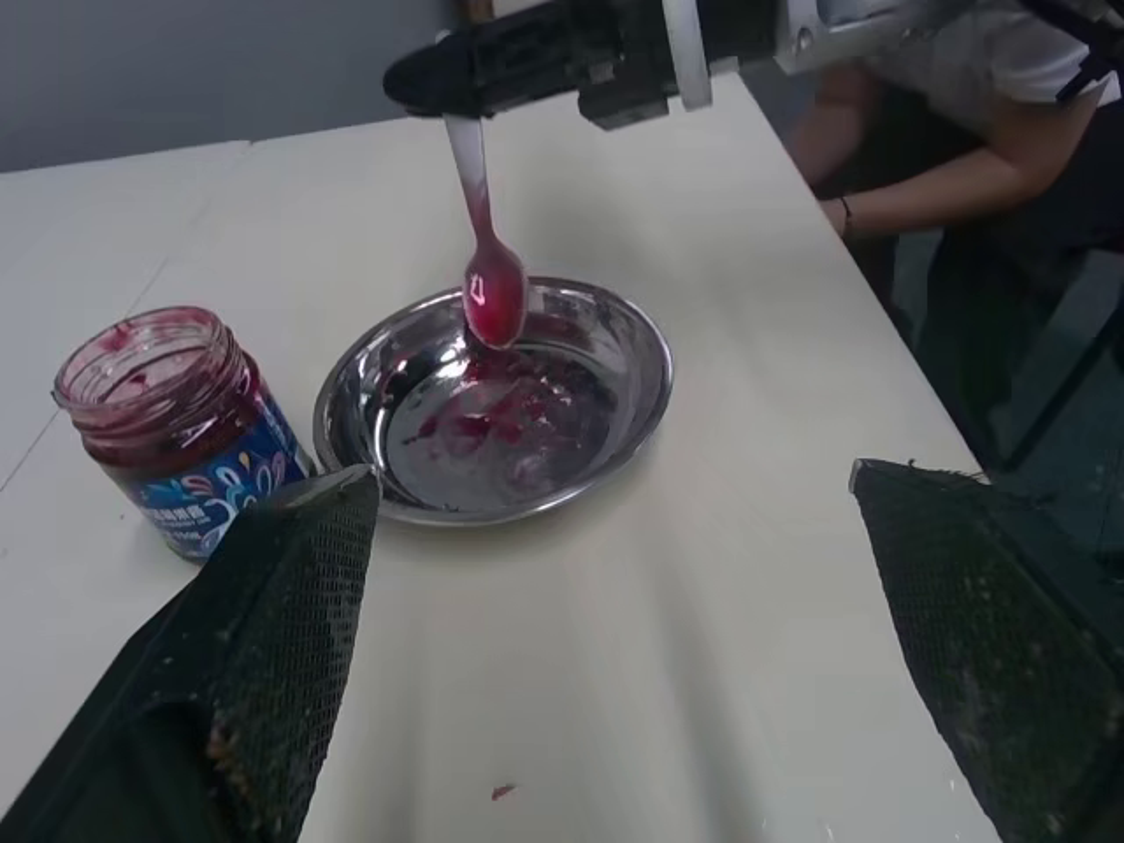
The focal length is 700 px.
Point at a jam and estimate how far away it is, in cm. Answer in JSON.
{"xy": [169, 404], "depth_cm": 20.1}
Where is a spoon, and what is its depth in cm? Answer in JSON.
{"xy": [494, 288], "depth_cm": 26.3}
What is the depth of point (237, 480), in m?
0.221
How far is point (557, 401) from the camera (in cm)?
28.2
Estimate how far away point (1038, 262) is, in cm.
83.5
